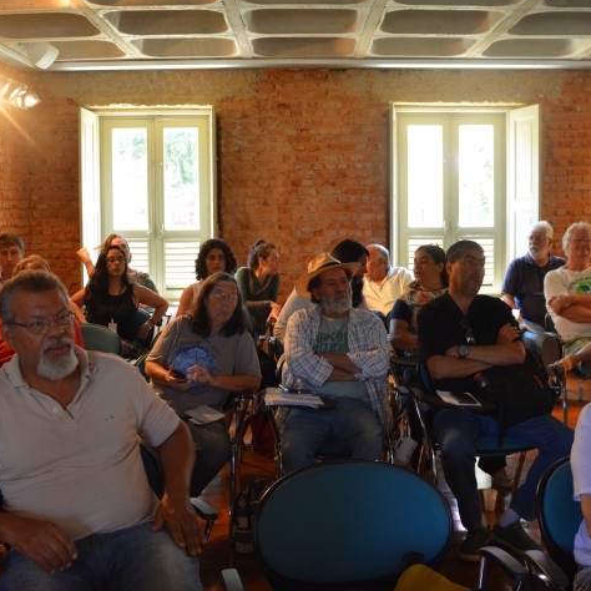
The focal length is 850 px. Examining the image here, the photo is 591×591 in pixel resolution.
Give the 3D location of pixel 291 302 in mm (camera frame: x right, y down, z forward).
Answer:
(-27, 42, 5205)

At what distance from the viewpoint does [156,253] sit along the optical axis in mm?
9832

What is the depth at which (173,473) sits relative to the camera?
2.63m

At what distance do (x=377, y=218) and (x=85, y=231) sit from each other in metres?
3.20

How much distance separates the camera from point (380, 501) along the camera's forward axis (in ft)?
7.53

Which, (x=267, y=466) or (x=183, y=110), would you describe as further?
(x=183, y=110)

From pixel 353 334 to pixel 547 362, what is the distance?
2097 millimetres

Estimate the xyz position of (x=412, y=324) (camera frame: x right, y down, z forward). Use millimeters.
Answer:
(724, 182, 5276)

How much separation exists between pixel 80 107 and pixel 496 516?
21.5 feet

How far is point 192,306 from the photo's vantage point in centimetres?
437

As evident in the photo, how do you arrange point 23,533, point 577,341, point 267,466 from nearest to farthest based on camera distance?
point 23,533 < point 267,466 < point 577,341

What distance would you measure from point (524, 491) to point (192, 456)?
1624 mm

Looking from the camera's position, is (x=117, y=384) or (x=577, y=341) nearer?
(x=117, y=384)

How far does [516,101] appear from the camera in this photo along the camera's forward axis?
9.39m

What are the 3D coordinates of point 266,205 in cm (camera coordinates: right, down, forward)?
(-32, -100, 932)

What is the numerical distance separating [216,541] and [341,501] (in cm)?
196

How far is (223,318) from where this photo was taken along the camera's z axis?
4314 millimetres

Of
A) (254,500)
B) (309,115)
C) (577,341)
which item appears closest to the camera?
(254,500)

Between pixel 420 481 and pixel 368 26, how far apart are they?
5.76 metres

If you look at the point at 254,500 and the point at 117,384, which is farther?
the point at 254,500

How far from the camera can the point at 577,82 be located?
936cm

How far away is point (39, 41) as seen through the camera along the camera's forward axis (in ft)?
25.4

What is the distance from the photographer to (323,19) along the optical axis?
290 inches
